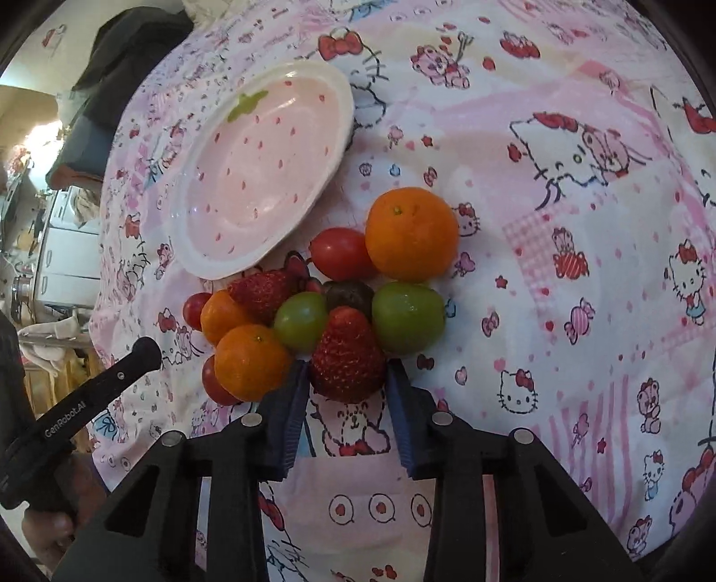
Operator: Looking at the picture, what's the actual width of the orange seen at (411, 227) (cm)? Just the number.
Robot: 4.0
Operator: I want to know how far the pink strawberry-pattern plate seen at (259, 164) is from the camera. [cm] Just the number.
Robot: 20.6
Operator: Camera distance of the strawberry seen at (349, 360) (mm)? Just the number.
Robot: 108
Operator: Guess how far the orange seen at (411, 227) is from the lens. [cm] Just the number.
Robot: 10.5
